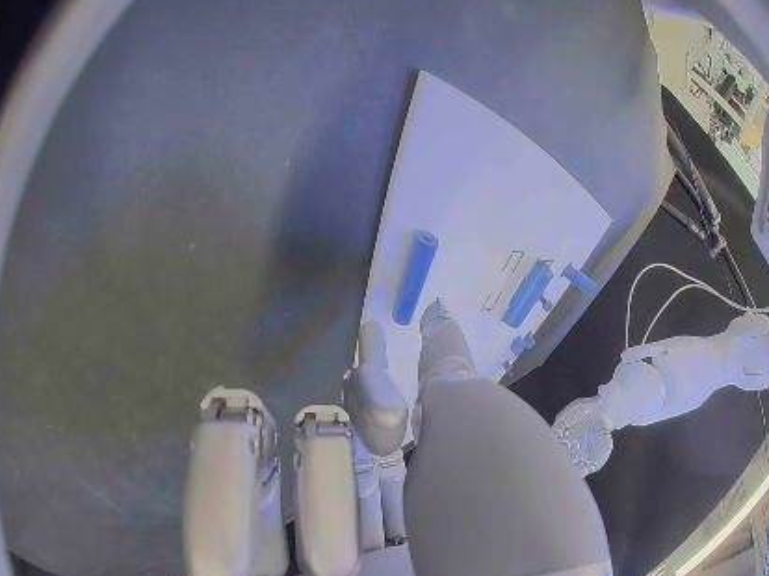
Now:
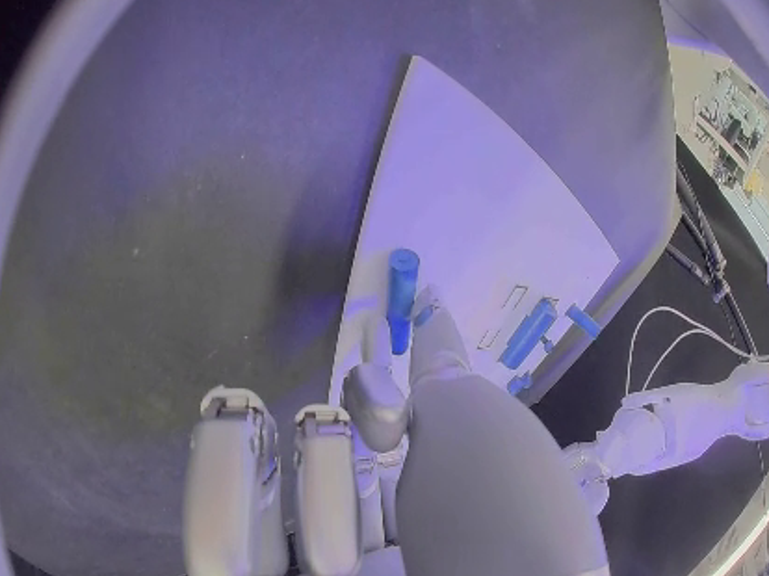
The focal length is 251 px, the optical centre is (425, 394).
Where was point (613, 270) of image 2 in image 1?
[607, 230]
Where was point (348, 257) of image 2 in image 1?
[369, 243]
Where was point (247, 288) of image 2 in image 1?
[286, 278]
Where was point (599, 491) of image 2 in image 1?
[603, 443]
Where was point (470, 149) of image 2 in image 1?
[468, 142]
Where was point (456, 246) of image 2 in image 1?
[458, 224]
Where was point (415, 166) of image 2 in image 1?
[423, 162]
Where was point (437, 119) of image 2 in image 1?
[440, 122]
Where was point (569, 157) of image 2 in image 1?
[555, 134]
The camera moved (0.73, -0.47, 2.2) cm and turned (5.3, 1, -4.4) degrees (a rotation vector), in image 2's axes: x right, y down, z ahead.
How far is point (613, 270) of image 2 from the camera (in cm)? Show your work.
In image 1: (607, 230)
Lens distortion: too large to triangulate
Depth ≈ 30.6 cm
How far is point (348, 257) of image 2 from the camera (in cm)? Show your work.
In image 1: (369, 243)
Lens distortion: too large to triangulate
Depth ≈ 10.1 cm
